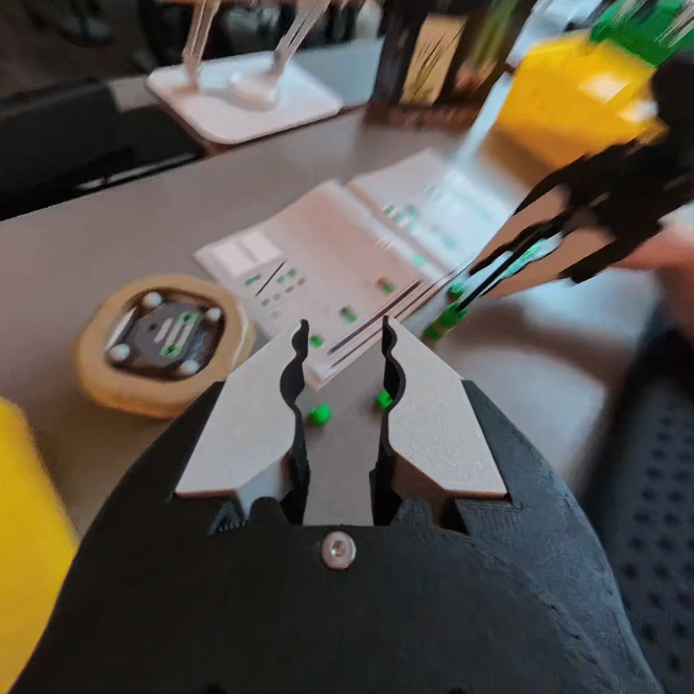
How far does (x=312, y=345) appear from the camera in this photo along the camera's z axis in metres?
0.257

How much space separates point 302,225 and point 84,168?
223 mm

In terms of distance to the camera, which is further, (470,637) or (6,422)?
(6,422)

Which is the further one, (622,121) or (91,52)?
(91,52)

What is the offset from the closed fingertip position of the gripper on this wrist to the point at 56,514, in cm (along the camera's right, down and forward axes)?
(-16.5, 11.0, 1.4)

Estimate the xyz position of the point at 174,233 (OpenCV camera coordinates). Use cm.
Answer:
(-16.6, -11.0, 28.1)

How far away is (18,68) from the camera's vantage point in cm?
137.3

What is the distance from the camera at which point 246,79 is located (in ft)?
1.347

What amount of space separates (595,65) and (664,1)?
1017 mm

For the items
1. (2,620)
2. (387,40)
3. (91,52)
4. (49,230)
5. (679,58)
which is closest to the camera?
(2,620)

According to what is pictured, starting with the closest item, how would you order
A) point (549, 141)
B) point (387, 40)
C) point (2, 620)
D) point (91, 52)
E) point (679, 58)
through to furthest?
point (2, 620) → point (679, 58) → point (387, 40) → point (549, 141) → point (91, 52)

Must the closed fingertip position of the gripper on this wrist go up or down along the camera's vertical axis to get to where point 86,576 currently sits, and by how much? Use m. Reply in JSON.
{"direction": "down", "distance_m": 0.054}

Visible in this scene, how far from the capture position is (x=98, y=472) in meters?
0.187

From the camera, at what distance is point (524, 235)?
0.904 feet

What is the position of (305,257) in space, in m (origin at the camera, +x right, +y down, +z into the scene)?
(-0.042, -0.091, 0.298)

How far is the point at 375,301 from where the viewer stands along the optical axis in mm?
290

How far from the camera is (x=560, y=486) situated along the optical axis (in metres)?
0.063

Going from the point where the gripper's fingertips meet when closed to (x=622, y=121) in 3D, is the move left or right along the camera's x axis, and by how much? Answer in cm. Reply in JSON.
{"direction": "right", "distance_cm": 38.9}

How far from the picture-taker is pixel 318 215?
316 mm

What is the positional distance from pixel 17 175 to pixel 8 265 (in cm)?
8.8

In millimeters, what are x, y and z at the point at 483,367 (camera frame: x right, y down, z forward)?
(133, 20, 284)

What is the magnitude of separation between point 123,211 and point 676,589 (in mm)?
543

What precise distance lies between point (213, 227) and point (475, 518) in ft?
1.065

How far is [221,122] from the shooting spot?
0.367 meters

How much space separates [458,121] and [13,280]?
0.621 metres

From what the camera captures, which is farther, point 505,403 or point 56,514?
point 505,403

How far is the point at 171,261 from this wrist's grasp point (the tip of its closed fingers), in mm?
206
